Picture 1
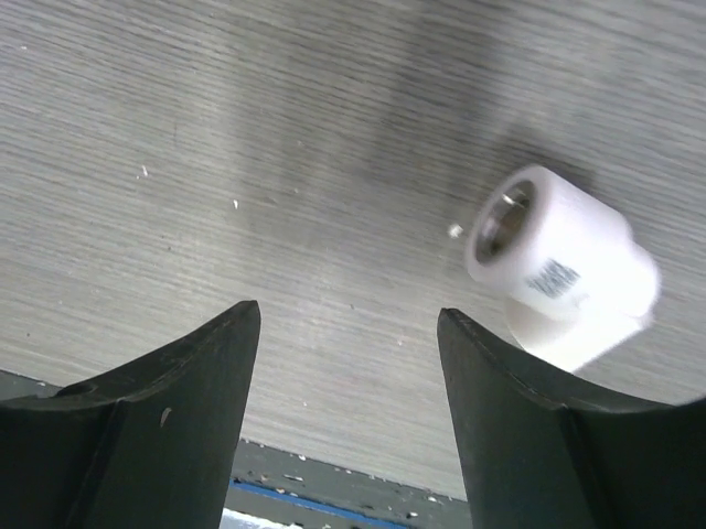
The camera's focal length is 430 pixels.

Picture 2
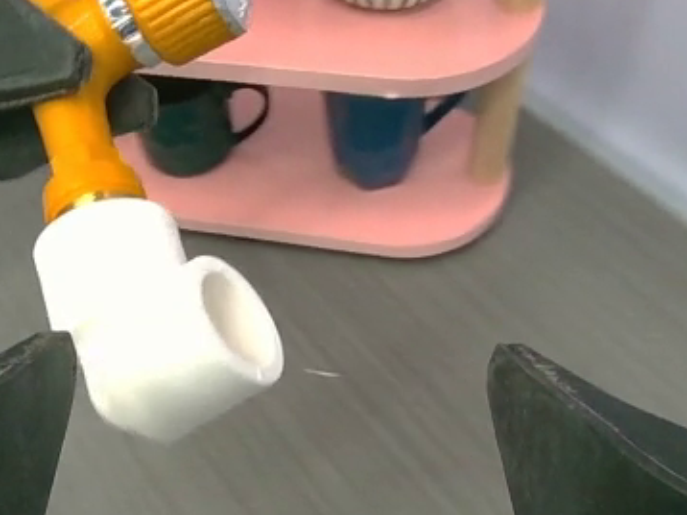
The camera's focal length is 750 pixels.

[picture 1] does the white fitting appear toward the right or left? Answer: Right.
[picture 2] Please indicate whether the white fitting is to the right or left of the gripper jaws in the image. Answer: Left.
